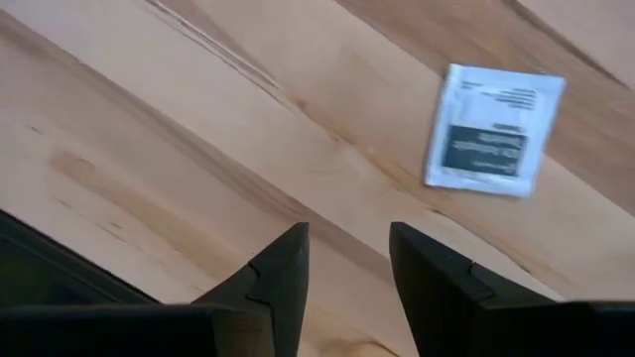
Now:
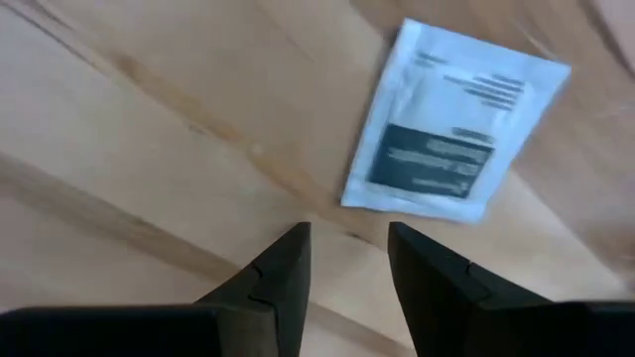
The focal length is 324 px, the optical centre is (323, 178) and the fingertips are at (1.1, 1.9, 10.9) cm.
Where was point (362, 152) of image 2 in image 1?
[435, 146]
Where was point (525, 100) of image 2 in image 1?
[539, 102]
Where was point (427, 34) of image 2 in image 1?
[465, 70]
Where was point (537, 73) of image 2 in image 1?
[542, 85]
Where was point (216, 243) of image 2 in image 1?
[340, 218]
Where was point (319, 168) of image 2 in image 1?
[409, 159]
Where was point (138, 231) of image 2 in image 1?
[292, 207]
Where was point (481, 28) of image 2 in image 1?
[498, 63]
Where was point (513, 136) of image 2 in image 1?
[537, 126]
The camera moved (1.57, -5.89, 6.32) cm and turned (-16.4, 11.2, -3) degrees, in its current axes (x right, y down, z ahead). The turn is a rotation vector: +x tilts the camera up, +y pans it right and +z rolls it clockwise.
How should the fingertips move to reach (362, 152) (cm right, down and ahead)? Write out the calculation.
Match in image 1: (435, 146)
Lens distortion: small
Corrected for the turn = (435, 146) rotated by (16.4, -11.2, 3) degrees = (377, 55)
Shift in y = 55 − 152 = -97 px
Pixels from centre = 55 − 178 = -123 px
Depth = (focal length × move down − pixels from centre × move ahead) / shift = (324 × (-5.89) − (-123) × 6.32) / (-97) = (-1908.36 − (-777.36)) / (-97) = -1131 / (-97) = 11.7 cm
Right of the camera = (x − centre x) × depth / focal length = (362 − 323) × 11.7 / 324 = 1.4 cm
Down from the camera = (y − centre y) × depth / focal length = (152 − 178) × 11.7 / 324 = -0.9 cm
Offset = (right, down, depth) − fingertips = (1.4, -0.9, 11.7) − (1.1, 1.9, 10.9) = (0.3, -2.8, 0.8) cm
Would closing now pinch that exact spot? no
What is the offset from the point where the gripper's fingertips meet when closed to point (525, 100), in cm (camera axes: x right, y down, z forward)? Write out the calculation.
Match in image 1: (539, 102)
Lens distortion: small
Corrected for the turn = (539, 102) rotated by (16.4, -11.2, 3) degrees = (480, 19)
Shift in y = 19 − 100 = -81 px
Pixels from centre = 19 − 178 = -159 px
Depth = (focal length × move down − pixels from centre × move ahead) / shift = (324 × (-5.89) − (-159) × 6.32) / (-81) = (-1908.36 − (-1004.88)) / (-81) = -903.48 / (-81) = 11.2 cm
Right of the camera = (x − centre x) × depth / focal length = (525 − 323) × 11.2 / 324 = 7.0 cm
Down from the camera = (y − centre y) × depth / focal length = (100 − 178) × 11.2 / 324 = -2.7 cm
Offset = (right, down, depth) − fingertips = (7.0, -2.7, 11.2) − (1.1, 1.9, 10.9) = (5.9, -4.6, 0.3) cm
Would closing now pinch that exact spot? no
